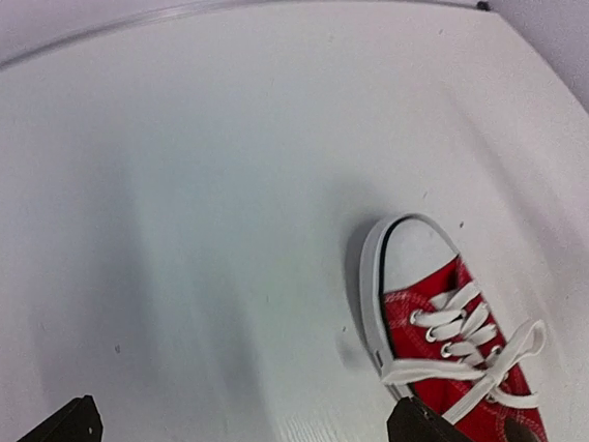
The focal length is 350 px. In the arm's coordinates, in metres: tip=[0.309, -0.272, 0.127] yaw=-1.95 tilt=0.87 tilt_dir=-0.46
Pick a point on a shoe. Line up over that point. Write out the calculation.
Shoe: at (438, 347)
Going straight down, the gripper lands at: (229, 404)
Gap right in the picture ≈ 0.133 m
Gap up in the picture ≈ 0.028 m
Picture right, in the arm's axes = (cos(yaw), sin(yaw)) = (cos(-1.95), sin(-1.95)) = (-0.370, -0.929)
Picture up, in the arm's axes = (-sin(yaw), cos(yaw)) = (0.929, -0.370)
Move = gap right × picture right + gap up × picture up = 0.133 × (-0.370, -0.929) + 0.028 × (0.929, -0.370) = (-0.023, -0.134) m
Goal = tip + move = (0.309, -0.272) + (-0.023, -0.134) = (0.286, -0.406) m
Distance to move = √((-0.023)² + (-0.134)²) = 0.136 m
Lined up already (within 0.02 m)? 0.136 ≥ 0.02, so no
